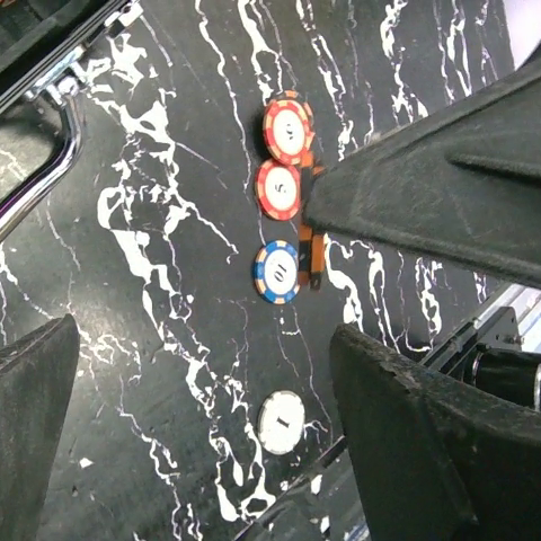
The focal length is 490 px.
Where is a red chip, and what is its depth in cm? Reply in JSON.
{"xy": [287, 132], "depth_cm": 30.3}
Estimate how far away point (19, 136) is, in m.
0.215
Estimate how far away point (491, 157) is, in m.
0.111
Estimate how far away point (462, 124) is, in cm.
11.1
